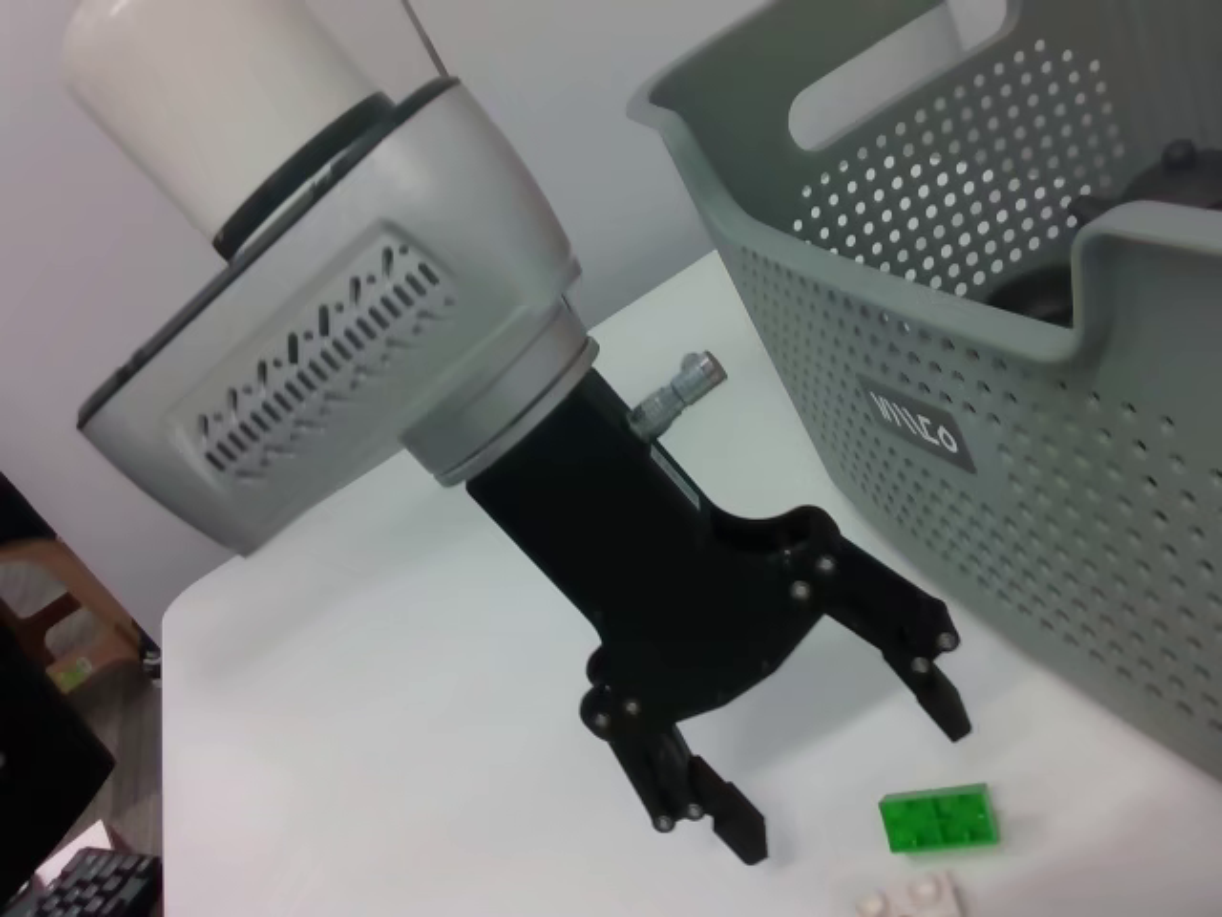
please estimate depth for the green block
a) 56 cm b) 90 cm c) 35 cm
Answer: c)
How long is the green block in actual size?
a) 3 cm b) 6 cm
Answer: a)
